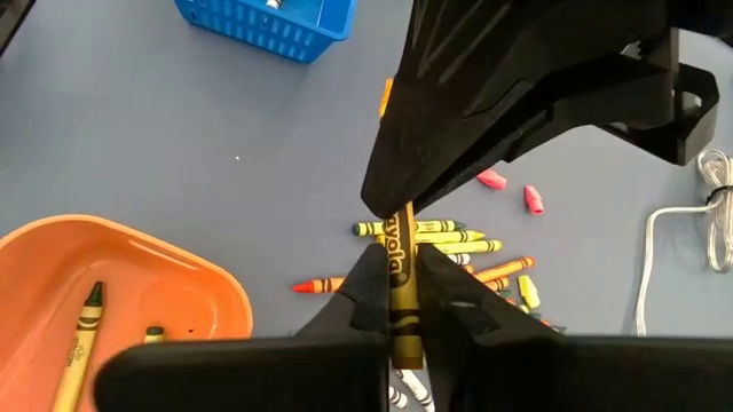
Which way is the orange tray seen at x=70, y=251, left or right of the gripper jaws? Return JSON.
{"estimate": "left"}

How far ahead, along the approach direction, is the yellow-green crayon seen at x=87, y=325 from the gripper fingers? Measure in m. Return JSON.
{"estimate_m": 0.057}

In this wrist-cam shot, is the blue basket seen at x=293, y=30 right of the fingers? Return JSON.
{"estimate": false}

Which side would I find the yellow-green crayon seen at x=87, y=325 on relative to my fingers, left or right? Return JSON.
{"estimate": "left"}

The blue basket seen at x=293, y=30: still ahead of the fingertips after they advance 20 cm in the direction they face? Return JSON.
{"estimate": false}

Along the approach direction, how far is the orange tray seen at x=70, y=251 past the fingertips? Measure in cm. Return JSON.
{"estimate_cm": 6.3}

